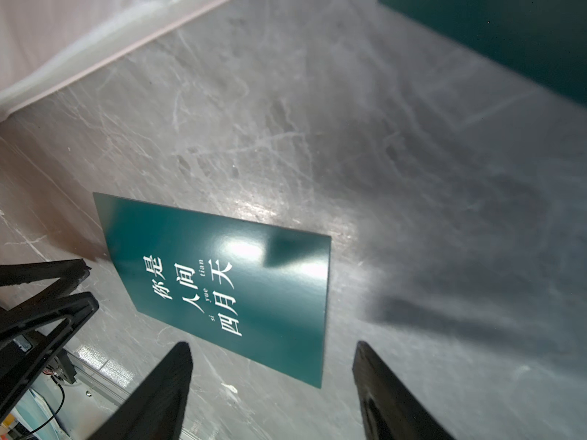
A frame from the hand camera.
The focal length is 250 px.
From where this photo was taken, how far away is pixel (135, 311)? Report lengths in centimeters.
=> 18
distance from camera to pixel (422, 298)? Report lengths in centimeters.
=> 10
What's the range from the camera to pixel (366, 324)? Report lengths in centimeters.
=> 11
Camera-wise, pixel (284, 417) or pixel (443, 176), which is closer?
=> pixel (443, 176)
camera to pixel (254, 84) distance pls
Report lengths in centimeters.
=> 8
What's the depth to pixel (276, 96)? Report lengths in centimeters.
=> 8
